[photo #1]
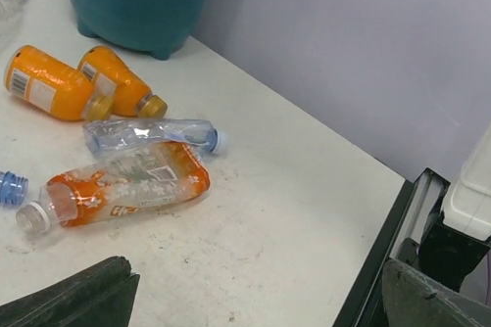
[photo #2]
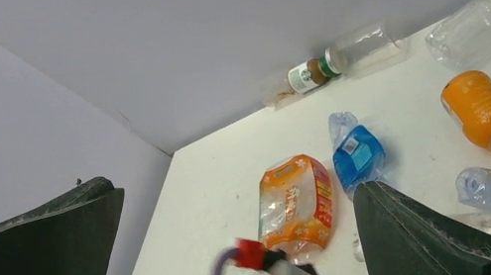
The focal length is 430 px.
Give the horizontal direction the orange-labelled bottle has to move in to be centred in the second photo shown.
left
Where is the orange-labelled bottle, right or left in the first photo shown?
left
